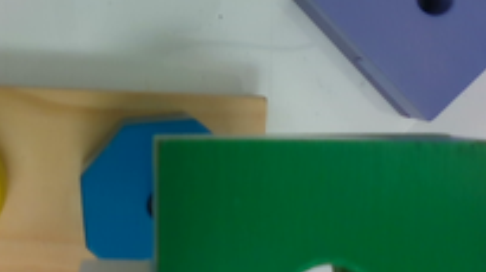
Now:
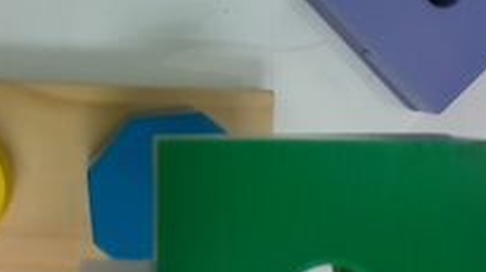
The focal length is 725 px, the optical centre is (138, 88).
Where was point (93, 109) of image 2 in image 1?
[87, 115]
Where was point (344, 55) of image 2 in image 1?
[338, 62]
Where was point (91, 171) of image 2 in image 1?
[84, 176]
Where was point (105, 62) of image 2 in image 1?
[100, 67]
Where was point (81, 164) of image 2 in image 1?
[75, 169]
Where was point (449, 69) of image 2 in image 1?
[441, 77]
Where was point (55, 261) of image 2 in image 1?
[49, 265]
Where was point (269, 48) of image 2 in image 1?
[262, 54]
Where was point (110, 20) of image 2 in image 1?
[105, 25]
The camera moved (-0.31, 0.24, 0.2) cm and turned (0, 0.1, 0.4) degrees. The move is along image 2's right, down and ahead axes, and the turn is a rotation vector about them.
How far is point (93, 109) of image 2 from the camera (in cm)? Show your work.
Match in image 1: (87, 115)
Lens distortion: small
With the camera's turn undone = (87, 115) rotated by (0, -0.1, -0.4) degrees = (86, 115)
Shift in x = 86 - 93 = -7 px, too small to triangulate
Depth: about 32.3 cm
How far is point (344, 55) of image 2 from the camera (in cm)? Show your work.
Match in image 1: (338, 62)
Lens distortion: small
With the camera's turn undone = (338, 62) rotated by (0, -0.1, -0.4) degrees = (336, 61)
Shift in x = 336 - 344 = -8 px, too small to triangulate
Depth: about 34.9 cm
